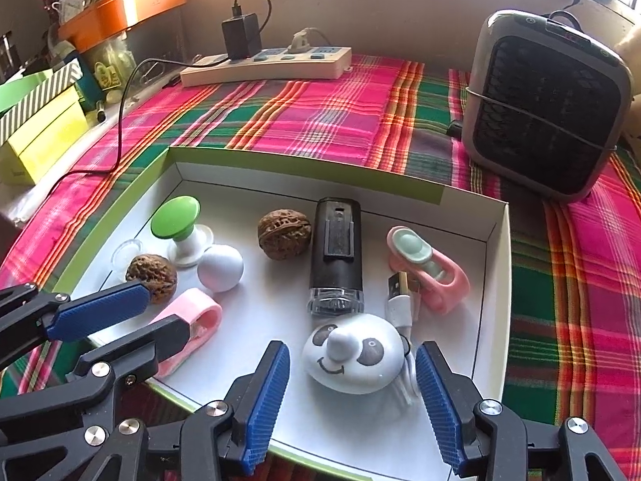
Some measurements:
**is the white panda-face egg toy thinner than 8 centimetres across
(yes/no)**
Yes

**Find the depth of the white ball at [220, 270]. Roughly is fine. Say it as you would aloud.**
Fifteen centimetres

**Depth estimate for the white panda-face egg toy, please. Roughly is fine. Say it as you would aloud.**
Twelve centimetres

